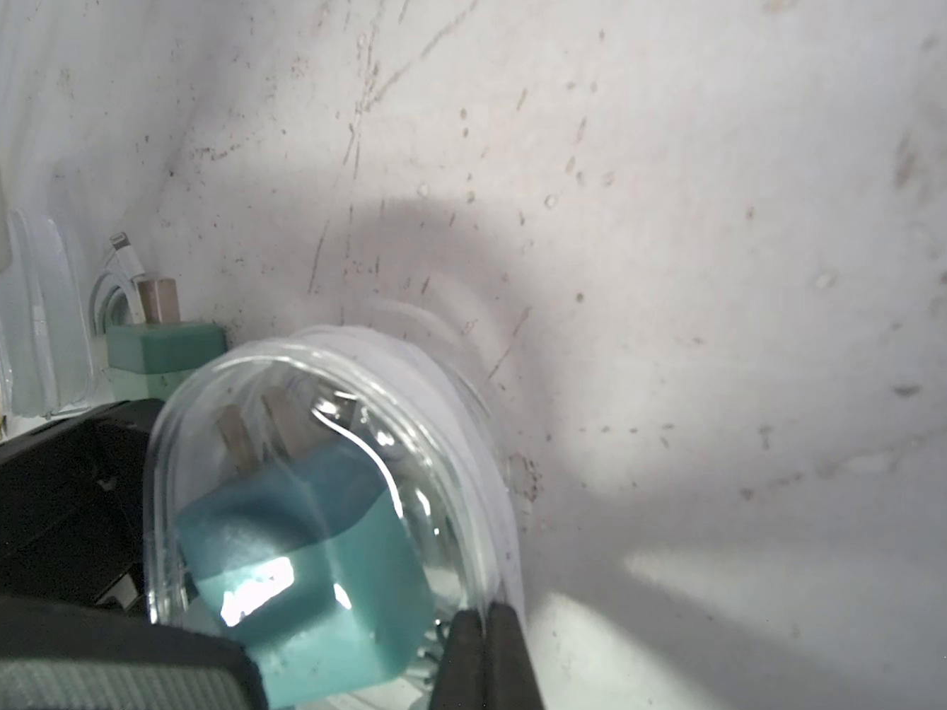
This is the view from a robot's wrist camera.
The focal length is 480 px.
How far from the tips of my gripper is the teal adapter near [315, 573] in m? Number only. 0.035
